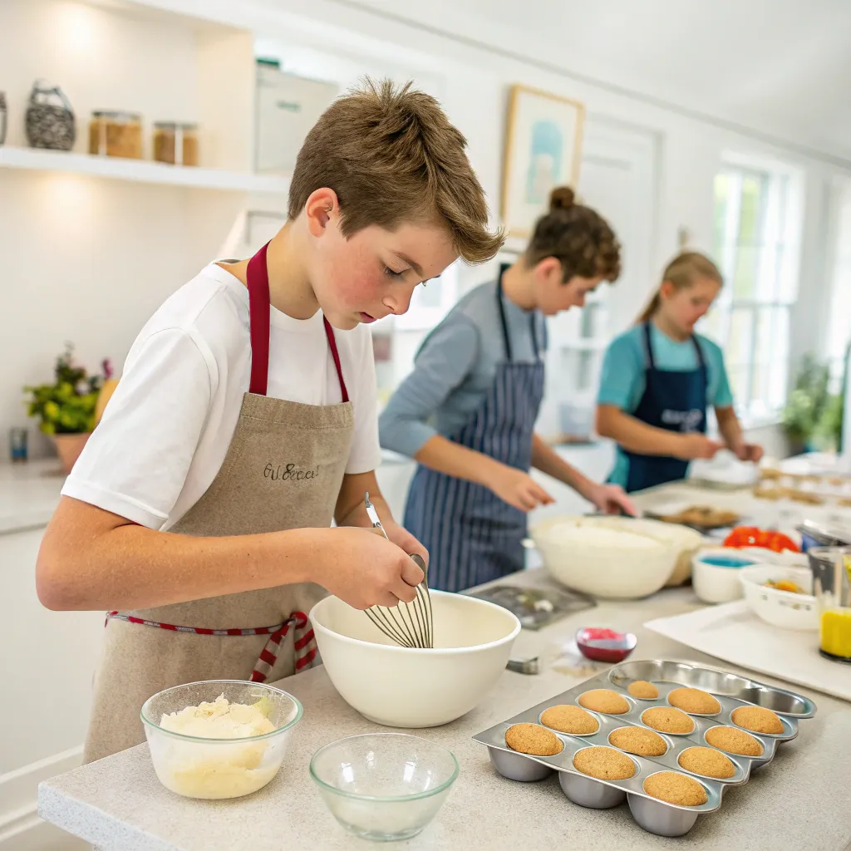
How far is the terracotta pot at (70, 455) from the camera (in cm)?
260.5
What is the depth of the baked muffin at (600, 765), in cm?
106.7
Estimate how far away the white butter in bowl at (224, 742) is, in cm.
104.4
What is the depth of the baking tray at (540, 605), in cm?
182.9
